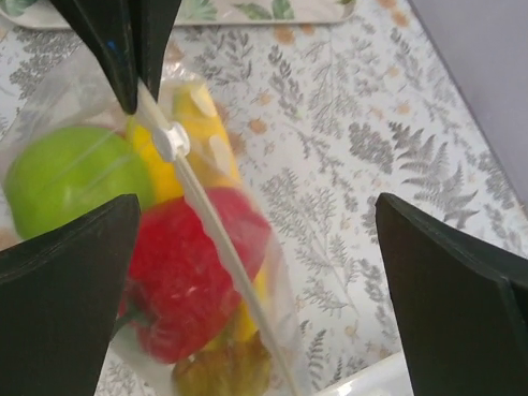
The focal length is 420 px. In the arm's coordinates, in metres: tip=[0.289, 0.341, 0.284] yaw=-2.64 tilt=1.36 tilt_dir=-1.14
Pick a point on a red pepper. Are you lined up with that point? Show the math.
Red pepper: at (179, 284)
Going straight down, the gripper lands at: (216, 250)
Offset right in the picture ≈ -0.016 m
Offset up in the picture ≈ -0.017 m
Picture right, in the arm's axes = (cos(yaw), sin(yaw)) = (cos(-2.64), sin(-2.64)) = (-0.877, -0.481)
Picture up, in the arm's axes = (-sin(yaw), cos(yaw)) = (0.481, -0.877)
Move = offset right · picture right + offset up · picture up = -0.016 · (-0.877, -0.481) + (-0.017) · (0.481, -0.877) = (0.006, 0.023) m
Target = tip + move = (0.289, 0.341) + (0.006, 0.023) = (0.295, 0.364) m
Distance to move = √(0.006² + 0.023²) = 0.024 m
Lined up (within 0.02 m)? 0.024 ≥ 0.02, so no
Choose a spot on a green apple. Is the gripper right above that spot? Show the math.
Green apple: at (72, 171)
Going straight down, the gripper lands at: (216, 250)
Offset right in the picture ≈ -0.076 m
Offset up in the picture ≈ 0.038 m
Picture right, in the arm's axes = (cos(yaw), sin(yaw)) = (cos(-2.64), sin(-2.64)) = (-0.877, -0.481)
Picture up, in the arm's axes = (-sin(yaw), cos(yaw)) = (0.481, -0.877)
Move = offset right · picture right + offset up · picture up = -0.076 · (-0.877, -0.481) + 0.038 · (0.481, -0.877) = (0.085, 0.003) m
Target = tip + move = (0.289, 0.341) + (0.085, 0.003) = (0.374, 0.344) m
Distance to move = √(0.085² + 0.003²) = 0.085 m
Lined up (within 0.02 m)? 0.085 ≥ 0.02, so no
